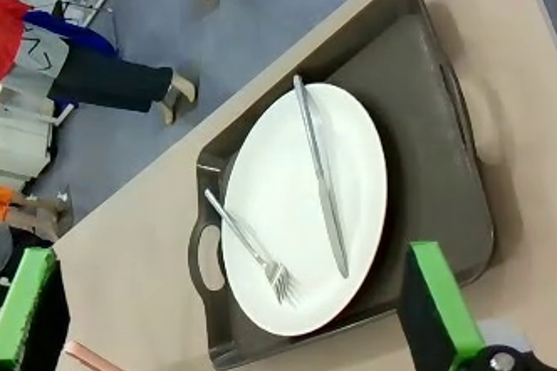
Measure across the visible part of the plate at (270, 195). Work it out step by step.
Physical size ~ 25.4 cm
Edges: (292, 334), (317, 83)
Apparent size = sqrt((317 - 292)**2 + (334 - 83)**2) = 252 px
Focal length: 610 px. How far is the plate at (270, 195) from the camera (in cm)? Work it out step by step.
Distance = focal length * physical size / apparent size = 610 * 25.4 / 252 = 61.5 cm
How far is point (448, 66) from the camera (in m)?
0.501
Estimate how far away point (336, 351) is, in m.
0.542
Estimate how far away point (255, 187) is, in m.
0.687
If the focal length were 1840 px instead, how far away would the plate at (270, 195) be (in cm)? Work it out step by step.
Distance = focal length * physical size / apparent size = 1840 * 25.4 / 252 = 185.5 cm
